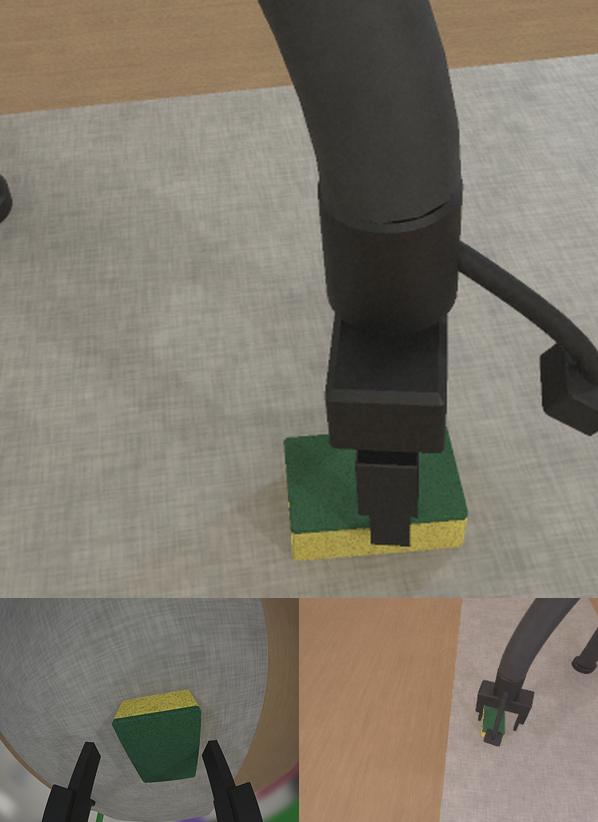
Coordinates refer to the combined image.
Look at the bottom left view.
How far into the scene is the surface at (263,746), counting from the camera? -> ~111.2 cm
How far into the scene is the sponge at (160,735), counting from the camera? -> ~10.1 cm
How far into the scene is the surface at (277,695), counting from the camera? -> ~72.9 cm
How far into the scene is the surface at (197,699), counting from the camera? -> ~12.5 cm
